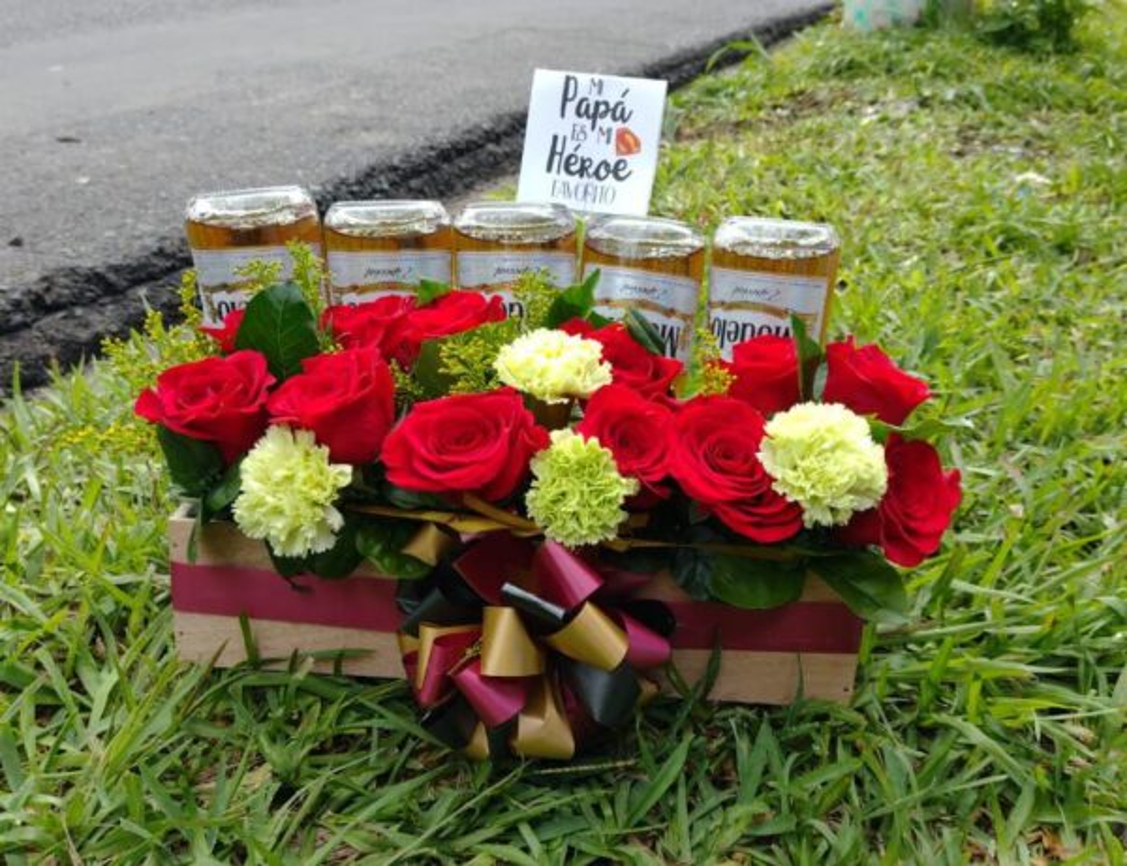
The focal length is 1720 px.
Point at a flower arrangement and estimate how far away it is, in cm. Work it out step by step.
Pixel: (549, 483)
Edge pixels: (160, 438), (949, 517)
Span in pixels = sqrt((949 - 160)^2 + (517 - 438)^2) = 793 px
Physical span: about 36.6 cm
Depth = focal length * physical span / span in pixels = 1720 * 36.6 / 793 = 79.4 cm
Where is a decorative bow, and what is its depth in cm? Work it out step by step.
Pixel: (528, 649)
Edge pixels: (401, 649), (669, 649)
Span in pixels = 669 - 401 = 268 px
Physical span: about 12.4 cm
Depth = focal length * physical span / span in pixels = 1720 * 12.4 / 268 = 79.6 cm
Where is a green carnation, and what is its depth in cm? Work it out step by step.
Pixel: (823, 463)
Edge pixels: (772, 417), (874, 504)
Span in pixels = sqrt((874 - 772)^2 + (504 - 417)^2) = 134 px
Physical span: about 5.9 cm
Depth = focal length * physical span / span in pixels = 1720 * 5.9 / 134 = 75.7 cm
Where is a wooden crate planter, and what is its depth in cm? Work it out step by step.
Pixel: (372, 626)
Edge pixels: (175, 598), (851, 654)
Span in pixels = sqrt((851 - 175)^2 + (654 - 598)^2) = 678 px
Physical span: about 33.3 cm
Depth = focal length * physical span / span in pixels = 1720 * 33.3 / 678 = 84.5 cm
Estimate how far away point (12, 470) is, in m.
1.076
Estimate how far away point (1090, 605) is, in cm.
93.7
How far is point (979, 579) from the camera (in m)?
0.967
